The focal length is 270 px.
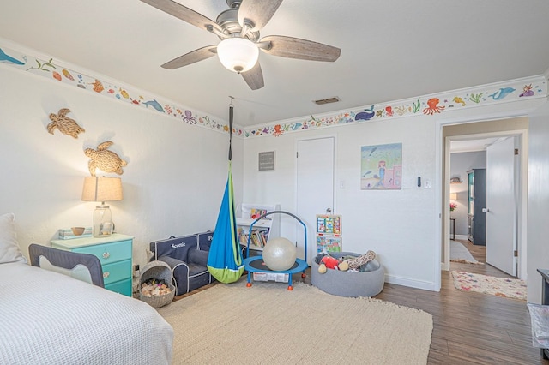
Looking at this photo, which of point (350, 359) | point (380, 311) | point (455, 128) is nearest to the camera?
point (350, 359)

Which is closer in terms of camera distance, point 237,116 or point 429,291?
point 429,291

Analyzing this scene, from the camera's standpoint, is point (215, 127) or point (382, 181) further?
point (215, 127)

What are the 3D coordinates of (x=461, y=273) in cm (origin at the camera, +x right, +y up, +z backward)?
(273, -134, -390)

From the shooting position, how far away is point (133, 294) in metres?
2.84

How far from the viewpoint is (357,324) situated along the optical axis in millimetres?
2336

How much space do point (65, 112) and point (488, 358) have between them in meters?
4.03

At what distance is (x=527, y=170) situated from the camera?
3686 millimetres

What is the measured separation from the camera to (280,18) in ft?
5.90

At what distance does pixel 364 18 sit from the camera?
179 cm

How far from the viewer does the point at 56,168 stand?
2453 millimetres

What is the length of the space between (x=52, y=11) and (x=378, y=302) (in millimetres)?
3669

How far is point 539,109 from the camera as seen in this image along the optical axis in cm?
237

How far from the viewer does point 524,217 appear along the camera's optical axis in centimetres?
369

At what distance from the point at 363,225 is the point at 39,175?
361cm

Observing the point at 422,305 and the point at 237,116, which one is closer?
the point at 422,305

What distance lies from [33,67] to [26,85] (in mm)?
172

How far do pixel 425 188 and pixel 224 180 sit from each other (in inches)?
114

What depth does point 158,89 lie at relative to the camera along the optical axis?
3.11m

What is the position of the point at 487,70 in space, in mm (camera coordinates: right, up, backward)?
(2033, 1068, -2543)

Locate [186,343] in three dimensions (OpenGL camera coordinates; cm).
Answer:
(-66, -121, -201)

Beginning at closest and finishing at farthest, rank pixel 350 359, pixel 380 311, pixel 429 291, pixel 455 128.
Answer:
pixel 350 359
pixel 380 311
pixel 429 291
pixel 455 128

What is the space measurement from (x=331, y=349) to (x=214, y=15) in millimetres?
2511
